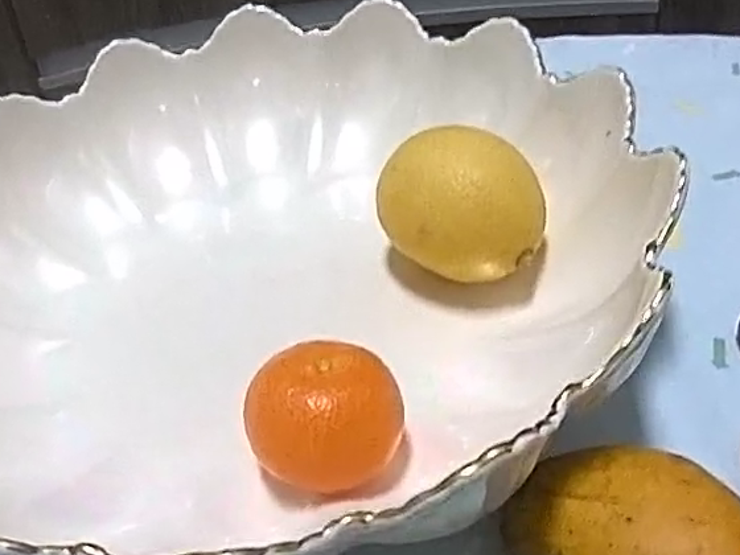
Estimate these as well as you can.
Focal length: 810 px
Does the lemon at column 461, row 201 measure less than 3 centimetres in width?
No.
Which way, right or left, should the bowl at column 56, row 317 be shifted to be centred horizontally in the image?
right
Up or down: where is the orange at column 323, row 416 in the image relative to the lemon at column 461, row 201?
down
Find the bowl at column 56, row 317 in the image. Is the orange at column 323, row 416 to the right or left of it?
right
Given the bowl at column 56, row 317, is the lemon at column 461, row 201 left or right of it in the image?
right
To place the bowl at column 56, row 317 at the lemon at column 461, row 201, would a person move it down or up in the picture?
up
